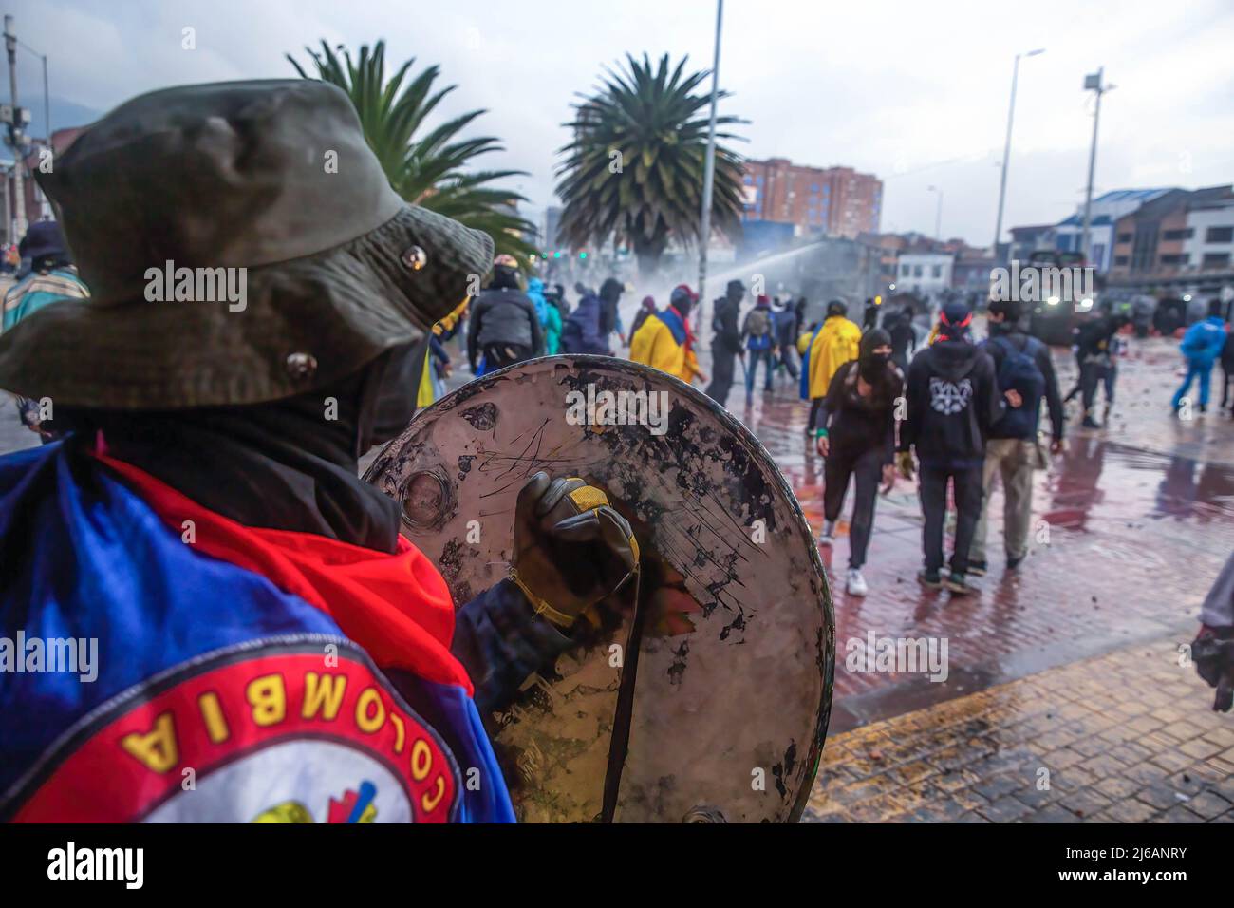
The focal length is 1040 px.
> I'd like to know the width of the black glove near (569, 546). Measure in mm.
About 122mm, judging by the image.
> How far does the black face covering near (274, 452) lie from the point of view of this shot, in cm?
Roughly 78.7cm.
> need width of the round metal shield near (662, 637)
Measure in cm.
Looks like 56.1cm.
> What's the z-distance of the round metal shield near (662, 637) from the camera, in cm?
I'd estimate 111.2cm.
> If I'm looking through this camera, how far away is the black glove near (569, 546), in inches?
Close to 40.2in.
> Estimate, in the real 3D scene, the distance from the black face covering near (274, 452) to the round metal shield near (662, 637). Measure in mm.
About 490mm.
